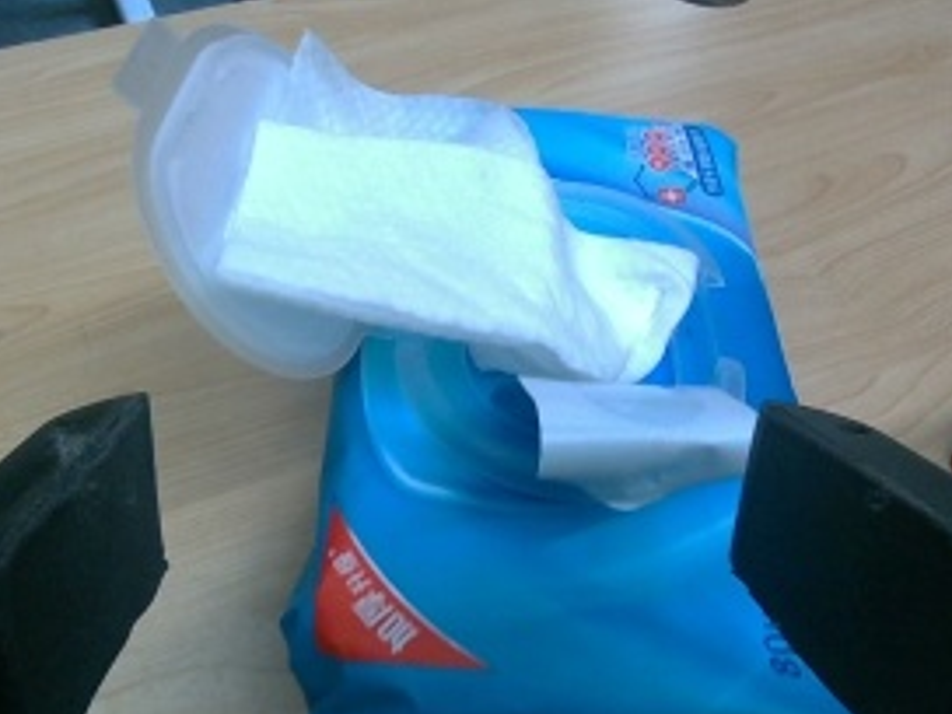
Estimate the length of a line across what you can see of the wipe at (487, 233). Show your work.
Physical size ≈ 9.5 cm
Opposite edges: (255, 156), (686, 300)
Apparent size = √((686 − 255)² + (300 − 156)²) = 454 px
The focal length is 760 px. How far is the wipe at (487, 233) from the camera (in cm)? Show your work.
Distance = focal length × physical size ÷ apparent size = 760 × 9.5 ÷ 454 = 15.9 cm
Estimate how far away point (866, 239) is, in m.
0.304
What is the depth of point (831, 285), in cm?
28.9
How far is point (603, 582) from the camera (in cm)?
13.9
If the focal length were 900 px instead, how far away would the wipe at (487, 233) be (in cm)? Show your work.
Distance = focal length × physical size ÷ apparent size = 900 × 9.5 ÷ 454 = 18.8 cm
